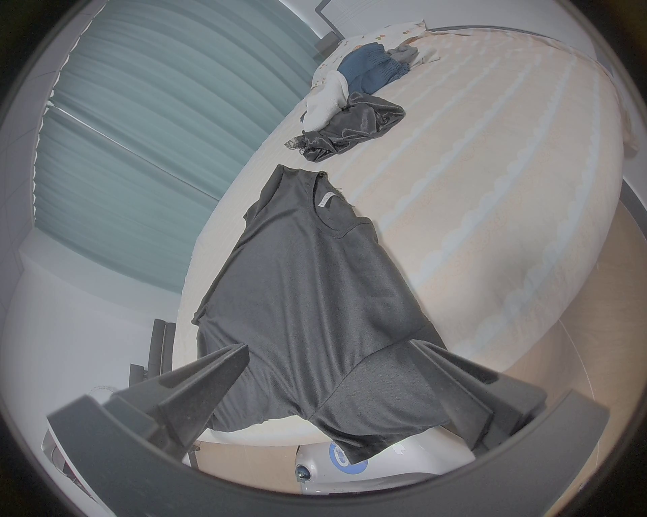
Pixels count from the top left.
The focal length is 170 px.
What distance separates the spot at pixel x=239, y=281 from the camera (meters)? 0.391
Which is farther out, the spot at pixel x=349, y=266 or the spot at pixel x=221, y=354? spot at pixel x=349, y=266
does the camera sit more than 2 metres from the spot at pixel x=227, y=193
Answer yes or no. No
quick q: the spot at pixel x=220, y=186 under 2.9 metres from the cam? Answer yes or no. Yes
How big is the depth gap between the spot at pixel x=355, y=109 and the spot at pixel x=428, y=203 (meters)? 0.095
